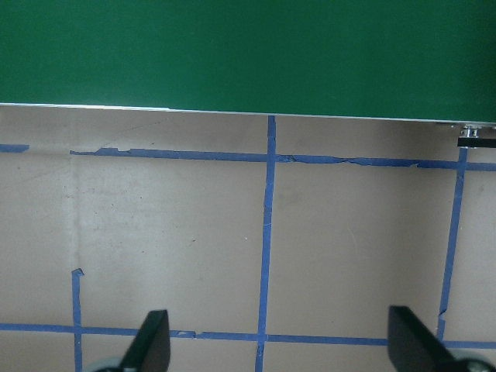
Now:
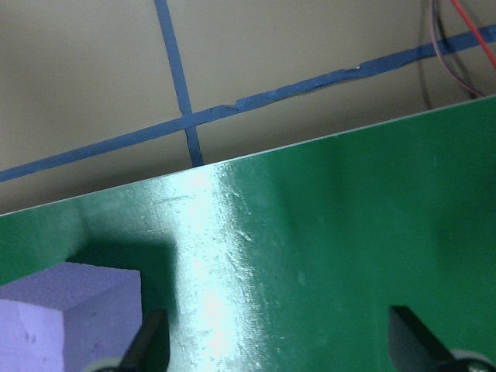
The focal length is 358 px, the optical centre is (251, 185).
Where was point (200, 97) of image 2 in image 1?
out of view
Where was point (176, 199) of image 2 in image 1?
out of view
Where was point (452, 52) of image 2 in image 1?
out of view
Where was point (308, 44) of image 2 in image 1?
out of view
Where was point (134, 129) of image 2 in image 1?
out of view
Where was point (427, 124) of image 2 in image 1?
out of view
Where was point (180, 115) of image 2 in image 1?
out of view
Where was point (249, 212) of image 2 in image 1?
out of view
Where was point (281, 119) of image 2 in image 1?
out of view
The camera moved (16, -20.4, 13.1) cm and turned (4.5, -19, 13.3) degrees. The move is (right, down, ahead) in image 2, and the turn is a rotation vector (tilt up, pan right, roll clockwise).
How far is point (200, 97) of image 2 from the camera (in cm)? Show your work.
Match in image 1: out of view, so can't triangulate
Depth ≈ 27.3 cm
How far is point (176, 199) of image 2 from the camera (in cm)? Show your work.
Match in image 1: out of view, so can't triangulate
Depth ≈ 21.0 cm
